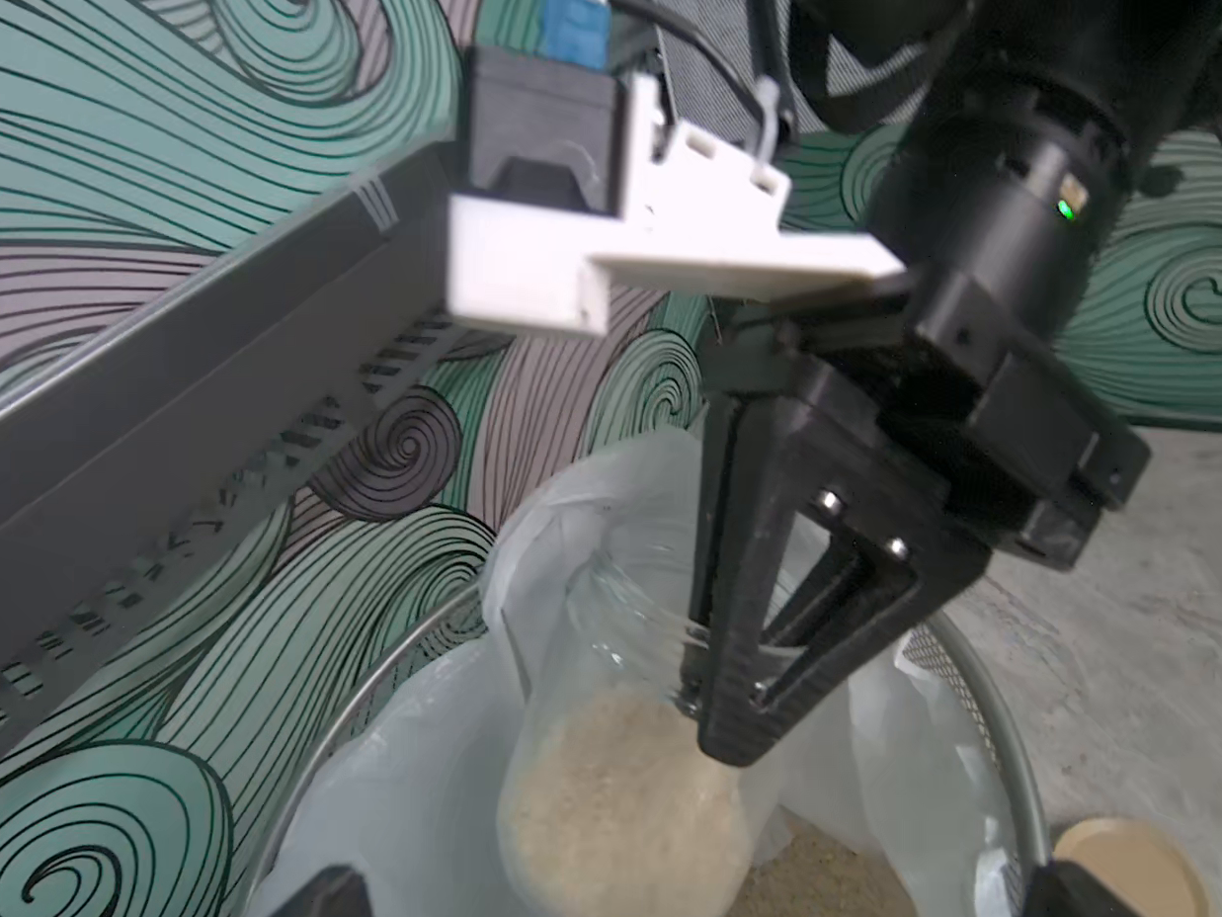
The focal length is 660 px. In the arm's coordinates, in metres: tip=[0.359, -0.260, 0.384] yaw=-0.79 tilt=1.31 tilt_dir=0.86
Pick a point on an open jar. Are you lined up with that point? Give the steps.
Open jar: at (619, 826)
Where the gripper would land if lowered straight down: below the picture
Gap right in the picture ~ -0.050 m
Gap up in the picture ~ 0.050 m
Picture right, in the arm's axes = (cos(yaw), sin(yaw)) = (cos(-0.79), sin(-0.79)) = (0.704, -0.710)
Picture up, in the arm's axes = (-sin(yaw), cos(yaw)) = (0.710, 0.704)
Move = gap right * picture right + gap up * picture up = -0.050 * (0.704, -0.710) + 0.050 * (0.710, 0.704) = (0.000, 0.071) m
Goal = tip + move = (0.359, -0.260) + (0.000, 0.071) = (0.359, -0.189) m
Distance to move = sqrt(0.000**2 + 0.071**2) = 0.071 m
Lined up (within 0.02 m)? 0.071 >= 0.02, so no
